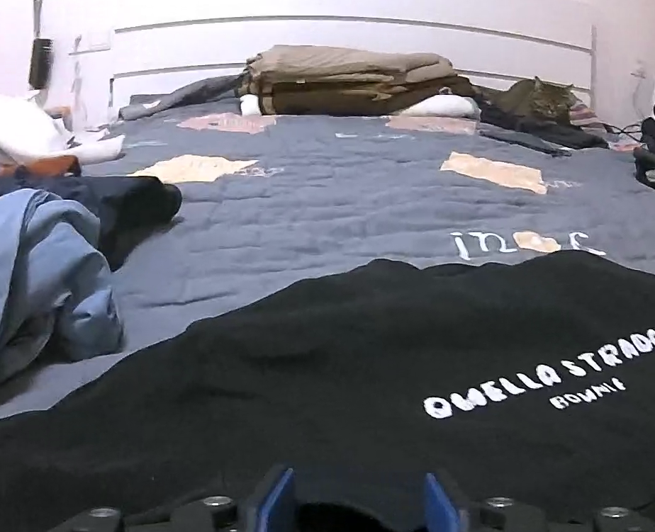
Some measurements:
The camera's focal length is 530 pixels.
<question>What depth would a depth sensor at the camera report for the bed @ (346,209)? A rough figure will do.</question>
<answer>approximately 0.7 metres</answer>
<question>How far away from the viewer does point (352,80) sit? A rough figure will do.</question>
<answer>approximately 1.5 metres</answer>
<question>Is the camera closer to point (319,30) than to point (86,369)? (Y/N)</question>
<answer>N</answer>
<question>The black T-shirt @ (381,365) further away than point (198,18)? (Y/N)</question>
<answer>N</answer>
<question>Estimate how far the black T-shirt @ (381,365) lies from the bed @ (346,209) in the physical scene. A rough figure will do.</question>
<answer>approximately 0.4 metres</answer>
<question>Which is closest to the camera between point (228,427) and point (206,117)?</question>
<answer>point (228,427)</answer>
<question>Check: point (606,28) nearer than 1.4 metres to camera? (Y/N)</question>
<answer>N</answer>
